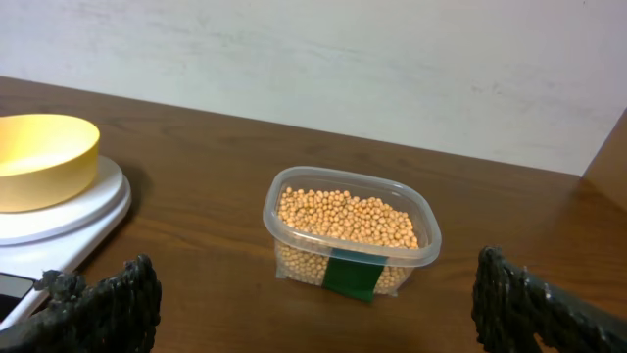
From the look of it, the little pale yellow-green bowl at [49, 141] is 0.324 meters from the camera.
Relative to the jaws, the side-to-side position of the white scale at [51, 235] is 0.224 meters to the left.
The arm's lateral step to align the jaws with the green label is 0.035 meters to the right.
Measured along the approach axis, the fingertips are short of the green label by 0.145 meters.
To line the gripper up with the little pale yellow-green bowl, it needs to move 0.271 meters to the left.
Counting only the direction the gripper points, the white scale is ahead of the jaw tips by 0.151 meters.
